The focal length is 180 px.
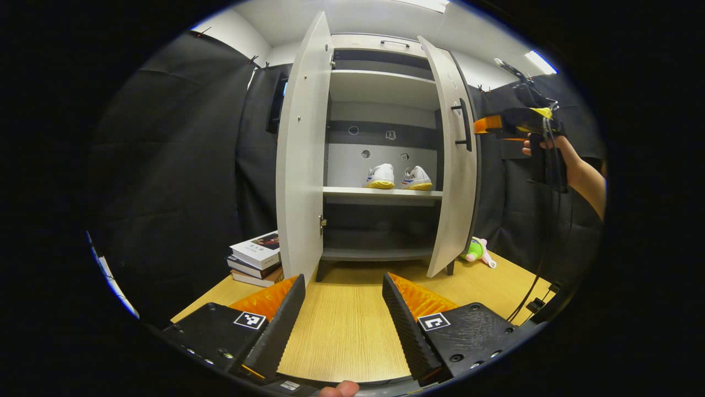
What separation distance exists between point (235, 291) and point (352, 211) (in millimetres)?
585

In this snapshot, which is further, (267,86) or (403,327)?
(267,86)

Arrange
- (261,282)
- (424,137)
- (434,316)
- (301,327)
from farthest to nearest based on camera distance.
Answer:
(424,137)
(261,282)
(301,327)
(434,316)

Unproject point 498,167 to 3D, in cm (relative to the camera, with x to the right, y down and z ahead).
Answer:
(103.4, -25.5, 90.7)

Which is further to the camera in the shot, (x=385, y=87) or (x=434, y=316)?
(x=385, y=87)

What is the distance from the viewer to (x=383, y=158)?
695 mm

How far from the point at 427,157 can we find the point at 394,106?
293 millimetres

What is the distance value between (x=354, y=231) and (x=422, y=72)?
864mm

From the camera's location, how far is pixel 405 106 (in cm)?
64.5

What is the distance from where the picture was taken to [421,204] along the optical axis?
73.1 centimetres

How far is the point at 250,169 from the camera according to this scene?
0.858 metres

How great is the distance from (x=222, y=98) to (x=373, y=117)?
81.7cm

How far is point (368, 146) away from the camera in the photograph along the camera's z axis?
2.242 ft

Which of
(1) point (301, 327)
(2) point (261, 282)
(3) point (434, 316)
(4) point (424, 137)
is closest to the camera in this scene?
(3) point (434, 316)

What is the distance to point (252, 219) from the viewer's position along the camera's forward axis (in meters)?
0.918

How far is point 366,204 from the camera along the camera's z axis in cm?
72.7

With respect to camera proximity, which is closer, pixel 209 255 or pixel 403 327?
pixel 403 327

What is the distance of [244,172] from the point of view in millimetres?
856

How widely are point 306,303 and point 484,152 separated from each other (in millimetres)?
1326

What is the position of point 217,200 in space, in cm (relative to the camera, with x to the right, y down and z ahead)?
(-68.0, 1.0, 70.0)

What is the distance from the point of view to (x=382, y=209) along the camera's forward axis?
733 mm

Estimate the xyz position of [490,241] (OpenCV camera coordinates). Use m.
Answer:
(1.082, 0.373, 1.026)

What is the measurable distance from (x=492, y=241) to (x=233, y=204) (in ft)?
5.952
